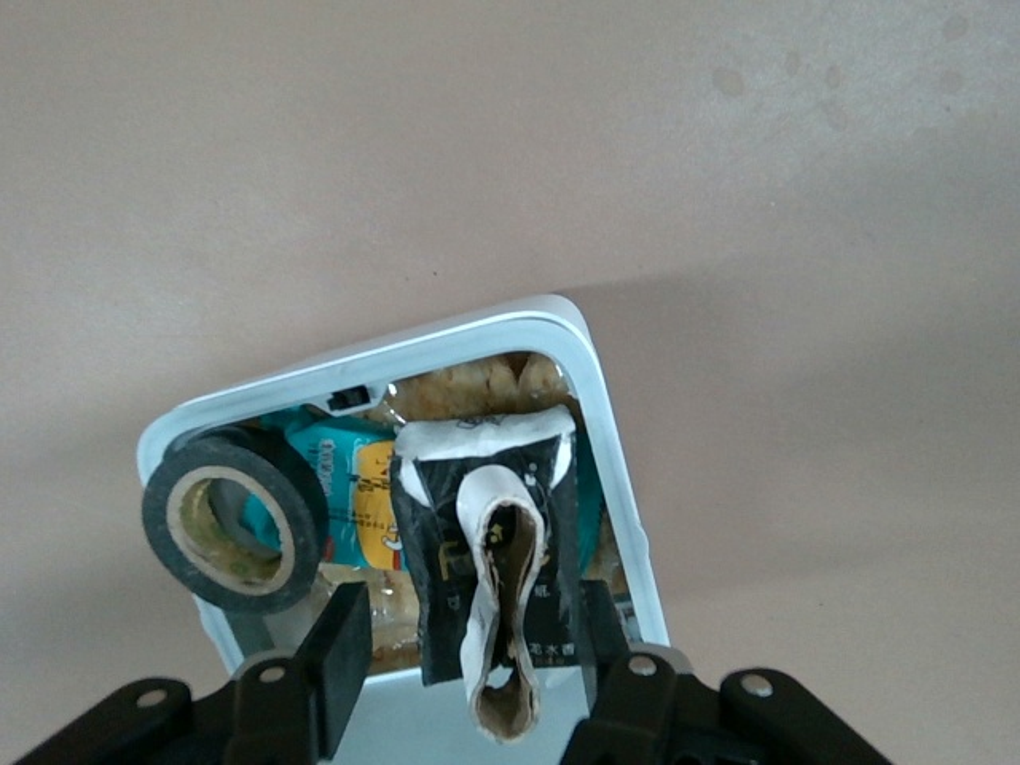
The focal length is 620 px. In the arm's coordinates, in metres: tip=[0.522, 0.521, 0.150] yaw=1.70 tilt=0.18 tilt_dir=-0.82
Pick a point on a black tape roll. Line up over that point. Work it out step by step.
Black tape roll: pixel (235, 520)
Going straight down, the gripper lands at: (473, 609)
Error right in the picture: about -0.082 m
Error up in the picture: about 0.010 m
Picture right, in the arm's axes = (cos(yaw), sin(yaw)) = (cos(1.70), sin(1.70)) = (-0.129, 0.992)
Picture up, in the arm's axes = (-sin(yaw), cos(yaw)) = (-0.992, -0.129)
Move = error right * picture right + error up * picture up = -0.082 * (-0.129, 0.992) + 0.010 * (-0.992, -0.129) = (0.001, -0.083) m
Target = tip + move = (0.522, 0.521) + (0.001, -0.083) = (0.523, 0.438) m
Length of the move = sqrt(0.001^2 + (-0.083)^2) = 0.083 m
Lined up before the move (within 0.02 m)? 0.083 >= 0.02, so no
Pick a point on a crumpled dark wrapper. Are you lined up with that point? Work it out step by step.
Crumpled dark wrapper: pixel (435, 550)
Going straight down, the gripper lands at: (473, 609)
Error right in the picture: about -0.011 m
Error up in the picture: about 0.015 m
Picture right, in the arm's axes = (cos(yaw), sin(yaw)) = (cos(1.70), sin(1.70)) = (-0.129, 0.992)
Picture up, in the arm's axes = (-sin(yaw), cos(yaw)) = (-0.992, -0.129)
Move = error right * picture right + error up * picture up = -0.011 * (-0.129, 0.992) + 0.015 * (-0.992, -0.129) = (-0.013, -0.013) m
Target = tip + move = (0.522, 0.521) + (-0.013, -0.013) = (0.509, 0.508) m
Length of the move = sqrt((-0.013)^2 + (-0.013)^2) = 0.018 m
Lined up (within 0.02 m)? 0.018 < 0.02, so yes
